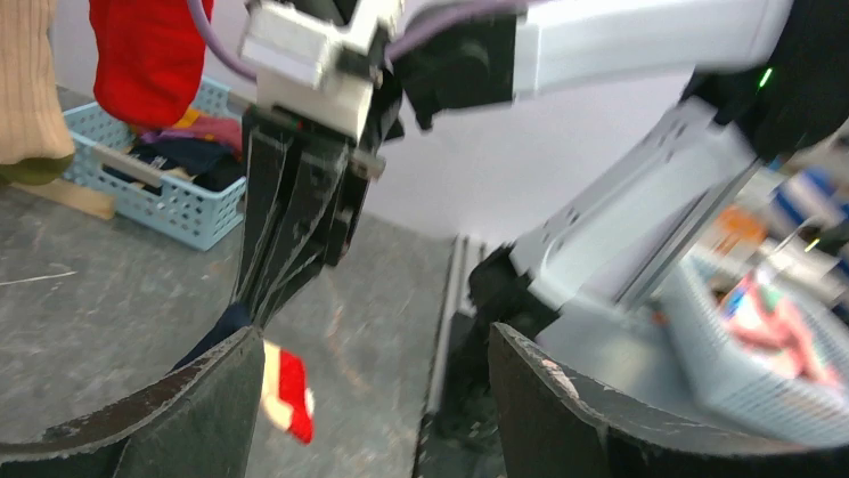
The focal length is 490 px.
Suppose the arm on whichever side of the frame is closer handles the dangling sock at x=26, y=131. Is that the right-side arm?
no
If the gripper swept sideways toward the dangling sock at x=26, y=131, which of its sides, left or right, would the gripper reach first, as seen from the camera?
right
